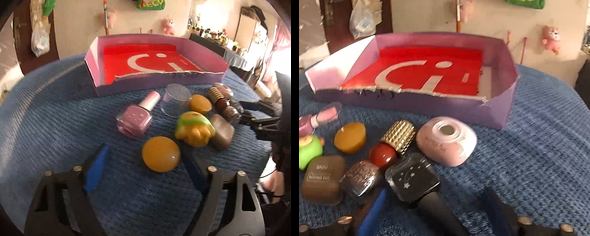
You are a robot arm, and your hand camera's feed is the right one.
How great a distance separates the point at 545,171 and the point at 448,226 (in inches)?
4.38

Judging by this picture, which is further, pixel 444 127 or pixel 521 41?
pixel 521 41

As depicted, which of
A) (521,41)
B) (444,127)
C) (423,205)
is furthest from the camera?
(521,41)

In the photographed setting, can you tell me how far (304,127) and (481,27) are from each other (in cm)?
137.6

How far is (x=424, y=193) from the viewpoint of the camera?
0.317 ft

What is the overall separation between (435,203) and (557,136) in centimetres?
17.6

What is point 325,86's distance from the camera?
0.786 ft

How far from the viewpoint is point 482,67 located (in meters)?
0.320

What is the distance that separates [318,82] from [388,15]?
4.543 feet

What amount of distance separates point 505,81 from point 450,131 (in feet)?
0.418

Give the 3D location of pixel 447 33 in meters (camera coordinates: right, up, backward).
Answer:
(0.009, 0.189, -0.318)

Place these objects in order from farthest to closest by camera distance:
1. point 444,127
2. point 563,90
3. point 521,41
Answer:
point 521,41 > point 563,90 > point 444,127

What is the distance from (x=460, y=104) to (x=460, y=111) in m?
0.011

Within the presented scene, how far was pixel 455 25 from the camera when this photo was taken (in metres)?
1.226

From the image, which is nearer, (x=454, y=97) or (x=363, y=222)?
(x=363, y=222)

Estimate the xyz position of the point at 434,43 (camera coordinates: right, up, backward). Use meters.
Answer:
(-0.020, 0.173, -0.337)

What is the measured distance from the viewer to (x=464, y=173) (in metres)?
0.130

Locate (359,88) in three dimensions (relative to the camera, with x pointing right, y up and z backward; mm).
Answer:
(-100, 39, -170)

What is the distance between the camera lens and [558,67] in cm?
111.6

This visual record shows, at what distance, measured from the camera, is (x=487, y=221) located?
0.095 m

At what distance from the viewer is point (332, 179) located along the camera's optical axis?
3.93 inches

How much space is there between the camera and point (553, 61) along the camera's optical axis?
3.647 feet

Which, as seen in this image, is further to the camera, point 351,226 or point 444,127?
point 444,127
